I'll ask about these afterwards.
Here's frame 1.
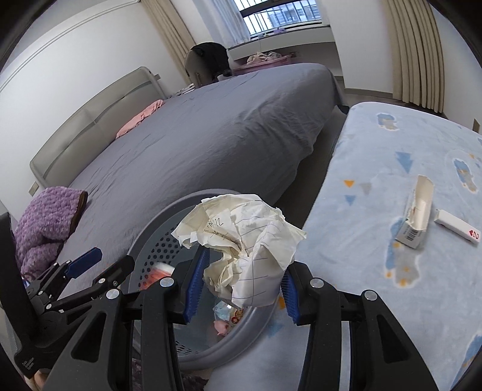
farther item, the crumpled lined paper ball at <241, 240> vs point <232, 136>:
point <232, 136>
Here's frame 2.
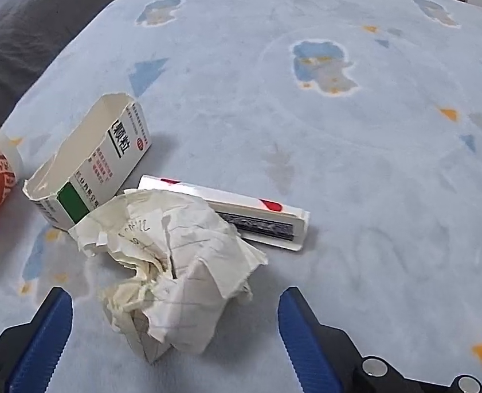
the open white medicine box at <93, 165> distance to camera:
6.8 inches
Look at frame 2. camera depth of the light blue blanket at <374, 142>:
8.5 inches
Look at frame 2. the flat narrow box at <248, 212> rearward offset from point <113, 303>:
1.5 inches
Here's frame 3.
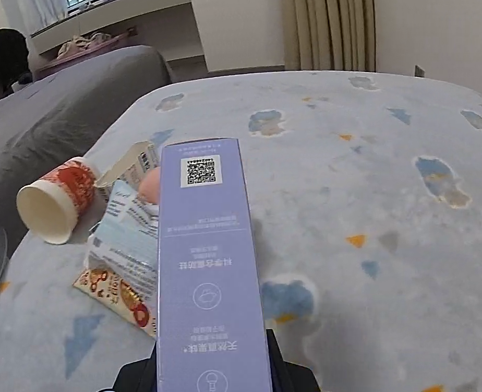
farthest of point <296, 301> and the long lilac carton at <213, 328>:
point <296, 301>
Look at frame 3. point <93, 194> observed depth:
12.8 inches
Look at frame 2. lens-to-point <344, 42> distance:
11.6 inches
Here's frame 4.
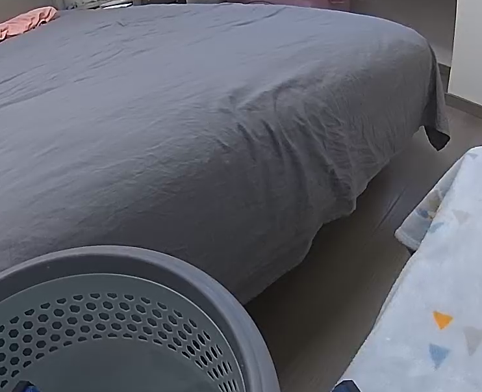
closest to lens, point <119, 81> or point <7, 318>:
point <7, 318>
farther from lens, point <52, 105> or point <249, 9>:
point <249, 9>
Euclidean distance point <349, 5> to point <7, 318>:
95.6 inches
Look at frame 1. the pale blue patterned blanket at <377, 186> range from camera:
8.0 inches
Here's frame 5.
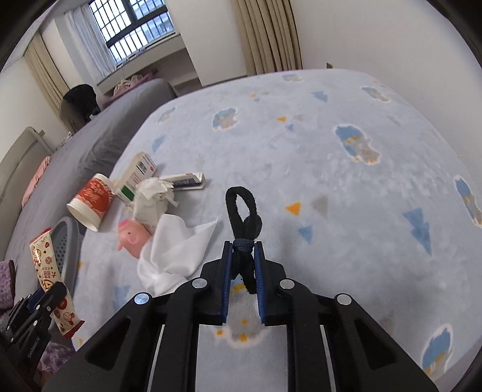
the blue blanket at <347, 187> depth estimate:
7.0 inches
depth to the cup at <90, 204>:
8.5 inches
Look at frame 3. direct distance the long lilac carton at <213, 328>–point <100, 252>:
5.6 inches
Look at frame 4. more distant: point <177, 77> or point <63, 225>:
point <177, 77>
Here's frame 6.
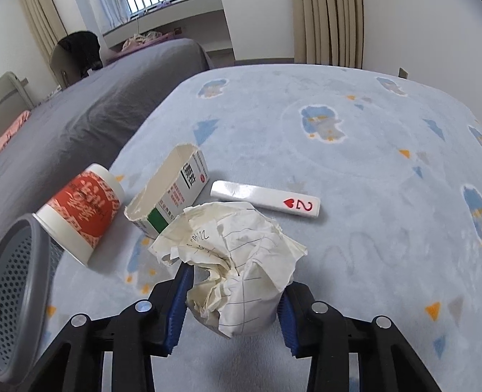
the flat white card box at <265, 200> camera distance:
6.8 inches
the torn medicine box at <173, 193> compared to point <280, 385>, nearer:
point <280, 385>
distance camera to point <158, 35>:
65.6 inches
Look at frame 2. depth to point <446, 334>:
5.5 inches
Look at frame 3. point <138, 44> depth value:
94.5 inches
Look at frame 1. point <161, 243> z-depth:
12.8 inches
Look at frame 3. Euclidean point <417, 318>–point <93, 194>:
12.8 inches
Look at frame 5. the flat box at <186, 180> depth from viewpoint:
8.9 inches
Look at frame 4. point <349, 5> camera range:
85.0 inches
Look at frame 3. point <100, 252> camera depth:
7.9 inches
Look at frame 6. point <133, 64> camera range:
25.4 inches
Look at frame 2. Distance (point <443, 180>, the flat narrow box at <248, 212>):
5.1 inches
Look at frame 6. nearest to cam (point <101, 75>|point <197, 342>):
point <197, 342>
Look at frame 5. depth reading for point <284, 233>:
6.7 inches
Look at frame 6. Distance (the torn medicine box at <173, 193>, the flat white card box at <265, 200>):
2.9 inches
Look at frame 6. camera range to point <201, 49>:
34.2 inches
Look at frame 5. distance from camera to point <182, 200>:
9.0 inches
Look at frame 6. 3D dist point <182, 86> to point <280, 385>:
18.9 inches
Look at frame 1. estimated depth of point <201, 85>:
64.0 inches
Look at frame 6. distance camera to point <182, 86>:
15.9 inches
